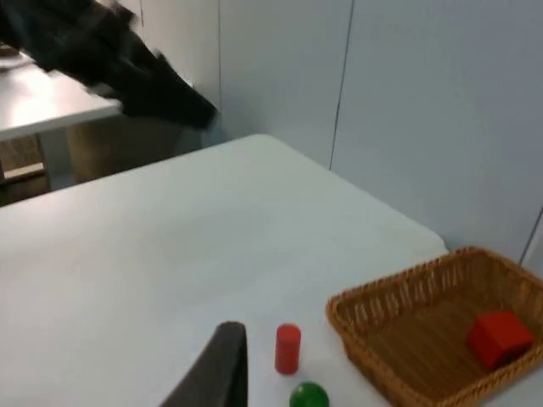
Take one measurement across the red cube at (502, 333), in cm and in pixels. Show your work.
Actual size ≈ 6.7 cm
Opposite edges: (476, 356), (518, 320)
Size in pixels = √((518 − 476)² + (356 − 320)²) = 55 px
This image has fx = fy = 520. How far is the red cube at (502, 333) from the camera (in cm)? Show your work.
Depth = focal length × actual size / size in pixels = 520 × 6.7 / 55 = 63.3 cm
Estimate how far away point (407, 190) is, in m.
0.904
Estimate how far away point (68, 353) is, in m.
0.636
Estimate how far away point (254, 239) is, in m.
0.845
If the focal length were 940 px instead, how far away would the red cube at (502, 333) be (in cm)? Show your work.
Depth = focal length × actual size / size in pixels = 940 × 6.7 / 55 = 114.5 cm
